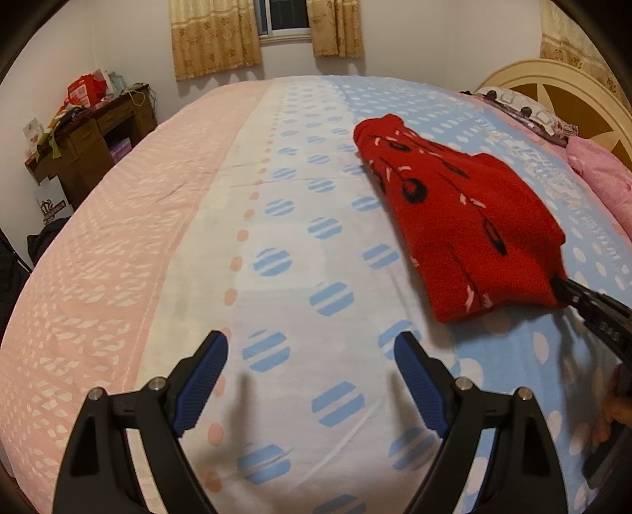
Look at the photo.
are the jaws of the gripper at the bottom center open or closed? open
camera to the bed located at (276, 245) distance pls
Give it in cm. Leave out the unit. 19.8
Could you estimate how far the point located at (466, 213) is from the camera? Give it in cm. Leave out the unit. 14.6
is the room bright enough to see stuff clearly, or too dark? bright enough
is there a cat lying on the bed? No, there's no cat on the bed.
